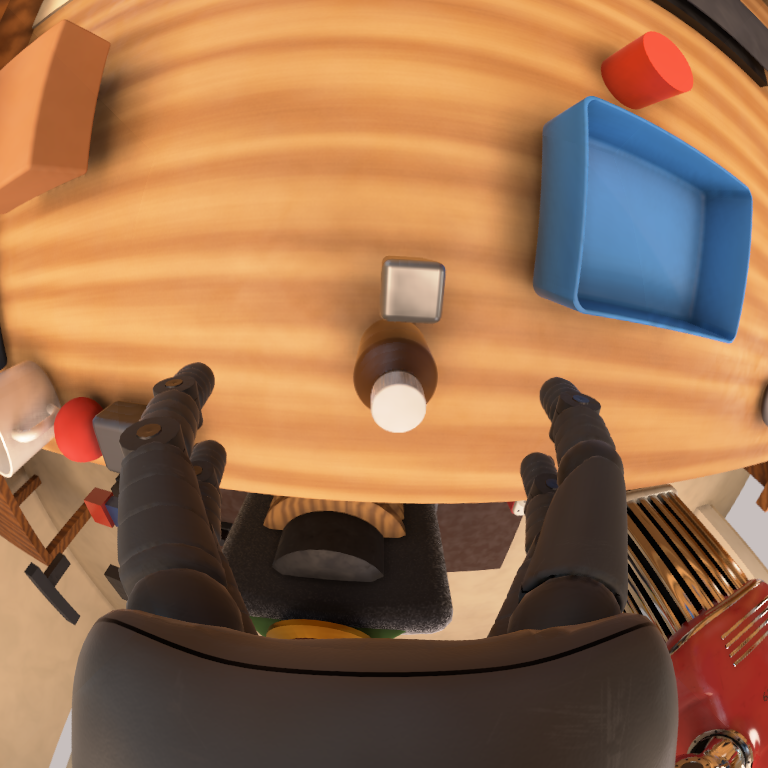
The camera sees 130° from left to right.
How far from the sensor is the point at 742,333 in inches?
9.08

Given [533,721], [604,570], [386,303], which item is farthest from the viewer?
[386,303]

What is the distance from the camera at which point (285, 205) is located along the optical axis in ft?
0.662

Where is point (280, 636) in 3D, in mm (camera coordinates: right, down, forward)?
(-230, 562, 584)

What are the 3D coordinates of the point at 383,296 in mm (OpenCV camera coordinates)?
(0, -35, 131)

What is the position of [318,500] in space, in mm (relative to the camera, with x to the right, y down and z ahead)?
(-173, 308, 849)

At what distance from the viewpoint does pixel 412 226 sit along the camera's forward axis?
20.9cm

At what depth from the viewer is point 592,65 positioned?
14.6 centimetres

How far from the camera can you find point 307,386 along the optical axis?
0.254 metres

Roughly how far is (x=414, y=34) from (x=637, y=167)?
0.193 m

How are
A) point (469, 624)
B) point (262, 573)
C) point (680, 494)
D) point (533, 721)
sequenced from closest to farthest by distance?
point (533, 721)
point (262, 573)
point (680, 494)
point (469, 624)

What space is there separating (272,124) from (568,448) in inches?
9.97

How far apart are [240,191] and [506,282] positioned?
0.654ft

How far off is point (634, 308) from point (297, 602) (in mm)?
856

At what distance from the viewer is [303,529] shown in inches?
31.79

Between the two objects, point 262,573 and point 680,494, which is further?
point 680,494

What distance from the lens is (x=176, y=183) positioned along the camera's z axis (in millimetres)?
189

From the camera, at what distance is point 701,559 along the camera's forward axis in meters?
0.365

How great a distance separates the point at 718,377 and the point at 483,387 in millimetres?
305

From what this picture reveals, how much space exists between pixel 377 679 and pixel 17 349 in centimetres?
49.3

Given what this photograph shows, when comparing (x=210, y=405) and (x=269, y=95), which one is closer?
(x=269, y=95)

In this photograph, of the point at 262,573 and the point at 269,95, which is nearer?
the point at 269,95

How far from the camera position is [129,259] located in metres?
0.209
